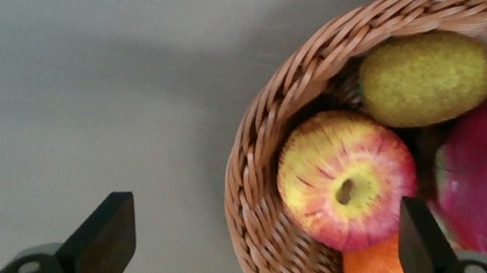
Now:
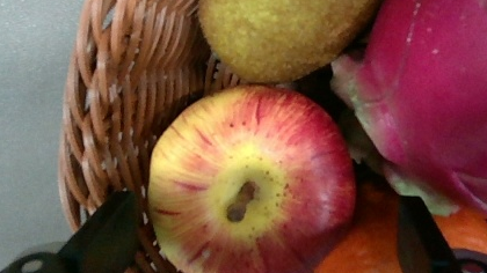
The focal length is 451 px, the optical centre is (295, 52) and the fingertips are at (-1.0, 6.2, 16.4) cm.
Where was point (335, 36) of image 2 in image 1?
[443, 120]
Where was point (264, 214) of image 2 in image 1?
[357, 206]
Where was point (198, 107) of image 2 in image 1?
[344, 126]
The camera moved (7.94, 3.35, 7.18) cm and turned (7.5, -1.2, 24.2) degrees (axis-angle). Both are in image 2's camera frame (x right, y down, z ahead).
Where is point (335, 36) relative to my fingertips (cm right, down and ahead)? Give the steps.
Same point in image 1: (443, 120)
Lens distortion: small
Corrected for the turn = (443, 120) rotated by (-7.5, 1.2, -24.2) degrees = (484, 109)
Shift in x = 484 - 335 = 149 px
Pixels from centre = 484 - 295 = 189 px
Depth = (focal length · move right - pixels from centre · move ahead) / shift = (451 · 7.94 - 189 · 7.18) / 149 = (3580.94 - 1357.02) / 149 = 2223.92 / 149 = 14.9 cm
Right of the camera = (x - centre x) · depth / focal length = (335 - 295) · 14.9 / 451 = 1.3 cm
Down from the camera = (y - centre y) · depth / focal length = (36 - 52) · 14.9 / 451 = -0.5 cm
Offset = (right, down, depth) - fingertips = (1.3, -0.5, 14.9) - (-1.0, 6.2, 16.4) = (2.3, -6.7, -1.5) cm
Between the fingers? no
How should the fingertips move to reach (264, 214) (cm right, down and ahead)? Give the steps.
Same point in image 1: (357, 206)
Lens distortion: small
Corrected for the turn = (357, 206) rotated by (-7.5, 1.2, -24.2) degrees = (443, 230)
Shift in x = 443 - 264 = 179 px
Pixels from centre = 443 - 295 = 148 px
Depth = (focal length · move right - pixels from centre · move ahead) / shift = (451 · 7.94 - 148 · 7.18) / 179 = (3580.94 - 1062.64) / 179 = 2518.3 / 179 = 14.1 cm
Right of the camera = (x - centre x) · depth / focal length = (264 - 295) · 14.1 / 451 = -1.0 cm
Down from the camera = (y - centre y) · depth / focal length = (214 - 52) · 14.1 / 451 = 5.1 cm
Offset = (right, down, depth) - fingertips = (-1.0, 5.1, 14.1) - (-1.0, 6.2, 16.4) = (0.0, -1.1, -2.3) cm
Between the fingers? maybe
